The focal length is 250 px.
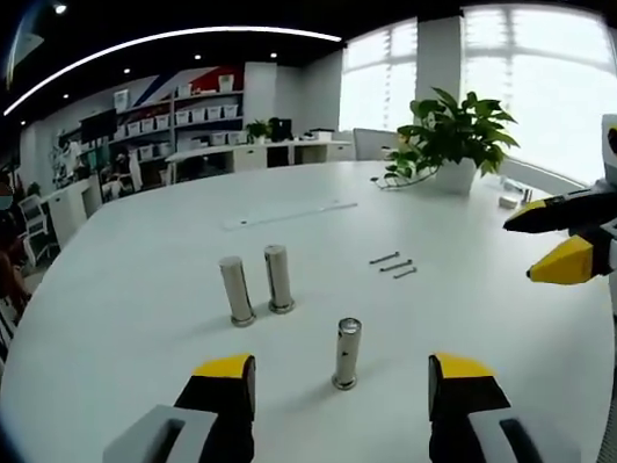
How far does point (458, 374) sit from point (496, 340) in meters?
0.165

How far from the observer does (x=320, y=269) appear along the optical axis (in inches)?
12.01

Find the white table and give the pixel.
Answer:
(125, 315)

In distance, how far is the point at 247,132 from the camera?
3399 millimetres

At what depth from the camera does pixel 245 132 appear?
11.914 feet

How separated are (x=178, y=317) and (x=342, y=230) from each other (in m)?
0.293

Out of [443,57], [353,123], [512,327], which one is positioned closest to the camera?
[512,327]

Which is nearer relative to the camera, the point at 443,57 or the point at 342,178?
the point at 342,178

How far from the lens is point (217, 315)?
230 mm

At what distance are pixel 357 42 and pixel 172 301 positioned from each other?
4956mm

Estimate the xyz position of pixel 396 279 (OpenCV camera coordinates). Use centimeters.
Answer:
(10.6, 5.7, 28.2)

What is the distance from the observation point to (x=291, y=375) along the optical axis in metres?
0.166

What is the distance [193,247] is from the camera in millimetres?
369

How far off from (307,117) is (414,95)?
3.148 meters

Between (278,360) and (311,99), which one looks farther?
(311,99)

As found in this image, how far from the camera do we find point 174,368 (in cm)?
16.4

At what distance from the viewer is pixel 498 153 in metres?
0.617

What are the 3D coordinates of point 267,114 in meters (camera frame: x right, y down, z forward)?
(-0.989, -2.678, 5.128)
